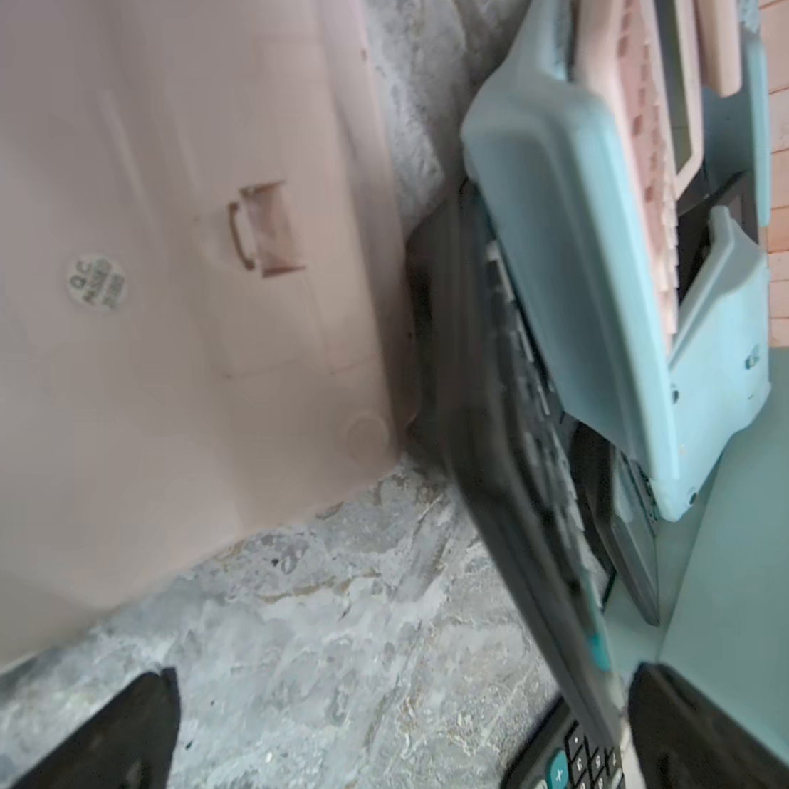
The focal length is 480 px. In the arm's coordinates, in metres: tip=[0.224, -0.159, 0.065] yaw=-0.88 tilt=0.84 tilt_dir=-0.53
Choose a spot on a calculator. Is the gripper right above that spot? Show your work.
Calculator: pixel (565, 779)
Going straight down, the gripper lands at: (261, 579)
Error right in the picture ≈ 0.166 m
Error up in the picture ≈ -0.179 m
Picture right, in the arm's axes = (cos(yaw), sin(yaw)) = (cos(-0.88), sin(-0.88)) = (0.637, -0.771)
Picture up, in the arm's axes = (-sin(yaw), cos(yaw)) = (0.771, 0.637)
Move = error right · picture right + error up · picture up = 0.166 · (0.637, -0.771) + (-0.179) · (0.771, 0.637) = (-0.032, -0.242) m
New position = tip + move = (0.224, -0.159) + (-0.032, -0.242) = (0.192, -0.401) m
Length of the move = √((-0.032)² + (-0.242)²) = 0.244 m
Lined up (within 0.02 m)? 0.244 ≥ 0.02, so no
